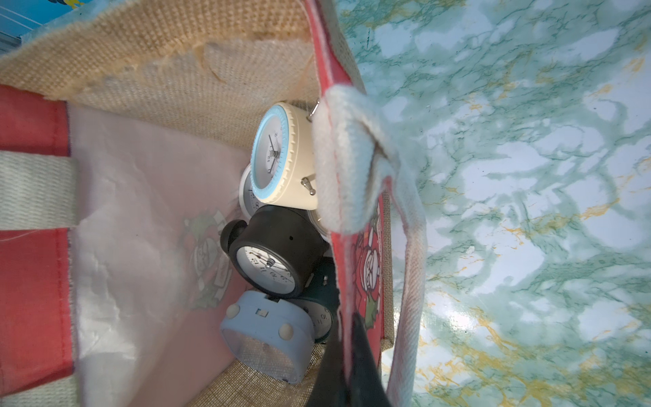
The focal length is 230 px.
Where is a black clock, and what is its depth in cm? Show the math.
Position in the image: (276, 248)
Endpoints: (253, 214), (303, 289)
Size in the image = sqrt((303 - 253)^2 + (289 - 214)^2) = 90 px
Actual size: about 8.4 cm
Distance from the camera = focal length * actual size / size in the image = 230 * 8.4 / 90 = 21.5 cm
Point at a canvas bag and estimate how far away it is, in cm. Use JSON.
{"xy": [191, 66], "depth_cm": 11.2}
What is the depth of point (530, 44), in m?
0.26
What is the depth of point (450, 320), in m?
0.28
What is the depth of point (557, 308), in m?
0.25
